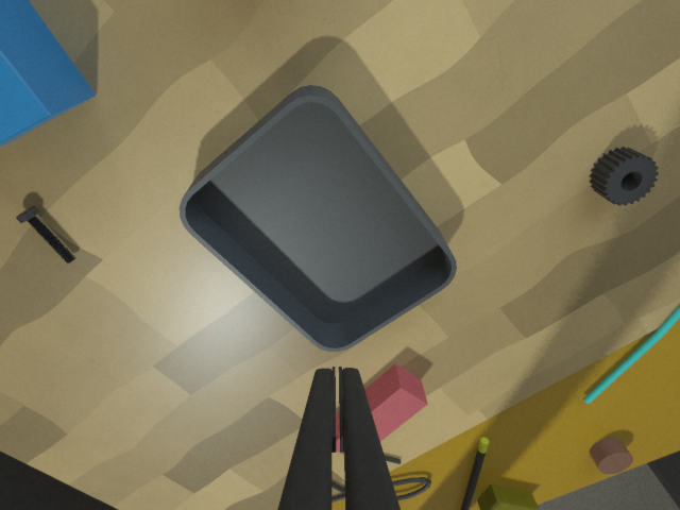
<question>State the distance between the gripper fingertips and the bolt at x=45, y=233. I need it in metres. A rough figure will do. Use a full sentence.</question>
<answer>Measured from the fingertips, the bolt at x=45, y=233 is 0.20 metres away.</answer>
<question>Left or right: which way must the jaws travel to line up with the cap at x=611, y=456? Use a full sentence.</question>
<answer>With respect to the fingers, the cap at x=611, y=456 is located on the right.</answer>
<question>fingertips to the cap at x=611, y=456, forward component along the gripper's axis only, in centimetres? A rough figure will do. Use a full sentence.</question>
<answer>The forward distance from the fingertips along the gripper's pointing direction to the cap at x=611, y=456 is 16 centimetres.</answer>
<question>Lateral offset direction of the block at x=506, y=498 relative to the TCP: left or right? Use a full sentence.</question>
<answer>To grasp the block at x=506, y=498, the jaws have to slide right.</answer>
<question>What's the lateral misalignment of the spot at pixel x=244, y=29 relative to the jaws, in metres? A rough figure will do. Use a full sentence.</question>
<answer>The left-right offset of the spot at pixel x=244, y=29 with respect to the end effector is 0.04 metres left.</answer>
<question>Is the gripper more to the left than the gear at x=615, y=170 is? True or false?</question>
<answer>True.</answer>
